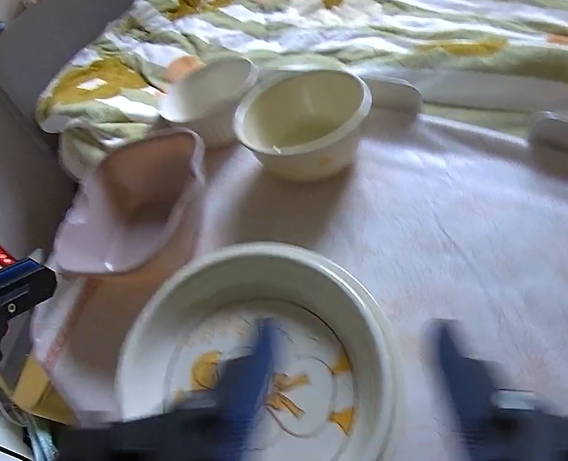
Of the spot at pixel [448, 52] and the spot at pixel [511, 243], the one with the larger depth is the spot at pixel [448, 52].
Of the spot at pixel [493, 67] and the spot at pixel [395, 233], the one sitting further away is the spot at pixel [493, 67].
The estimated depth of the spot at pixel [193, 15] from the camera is 1001 mm.
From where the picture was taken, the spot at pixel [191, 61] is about 908 mm away.
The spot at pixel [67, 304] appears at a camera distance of 345 mm.
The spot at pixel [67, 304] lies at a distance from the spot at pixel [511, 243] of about 423 mm.
